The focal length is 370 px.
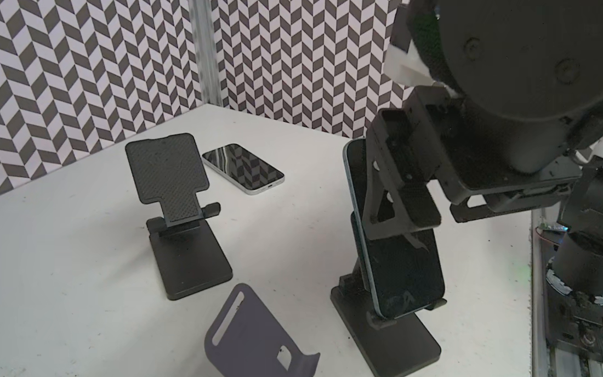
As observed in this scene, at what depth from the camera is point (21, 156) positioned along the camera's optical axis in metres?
0.590

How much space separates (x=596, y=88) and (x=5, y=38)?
2.211 ft

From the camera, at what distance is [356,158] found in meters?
0.314

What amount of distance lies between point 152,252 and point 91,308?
0.086m

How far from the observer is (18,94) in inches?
22.33

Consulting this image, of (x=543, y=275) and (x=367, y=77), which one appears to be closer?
(x=543, y=275)

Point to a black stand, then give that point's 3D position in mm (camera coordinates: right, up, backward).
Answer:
(392, 354), at (86, -145, -334)

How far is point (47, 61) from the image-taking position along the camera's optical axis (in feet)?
1.933

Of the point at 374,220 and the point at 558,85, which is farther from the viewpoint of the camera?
the point at 374,220

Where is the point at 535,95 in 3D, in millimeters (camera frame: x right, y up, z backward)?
(61, 23, -92)

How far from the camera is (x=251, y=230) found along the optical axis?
48.9 centimetres

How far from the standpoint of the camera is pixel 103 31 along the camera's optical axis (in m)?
0.648

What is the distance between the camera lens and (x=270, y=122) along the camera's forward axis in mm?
779

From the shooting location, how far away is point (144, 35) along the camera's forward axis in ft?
2.343

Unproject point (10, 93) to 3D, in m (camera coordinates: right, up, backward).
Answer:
(-0.408, 0.124, -0.559)

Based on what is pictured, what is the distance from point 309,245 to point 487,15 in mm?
390

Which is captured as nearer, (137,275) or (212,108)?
(137,275)

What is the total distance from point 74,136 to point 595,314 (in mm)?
764

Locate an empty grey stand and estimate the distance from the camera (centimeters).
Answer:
(263, 371), 24.6 centimeters
